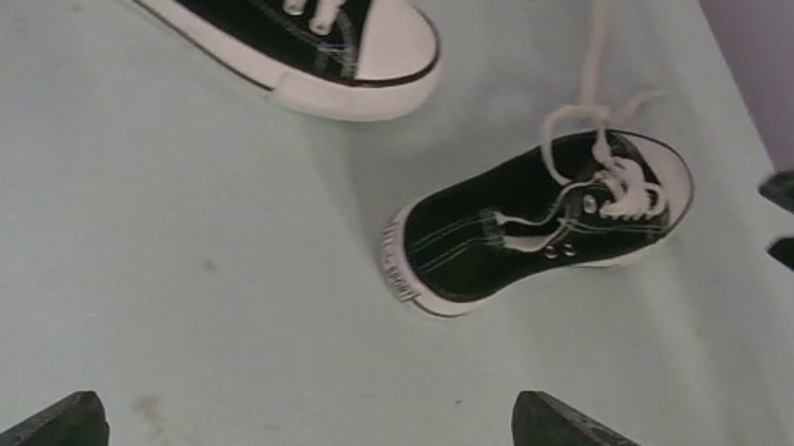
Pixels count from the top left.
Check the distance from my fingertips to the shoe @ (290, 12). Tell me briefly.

Looks like 26 cm.

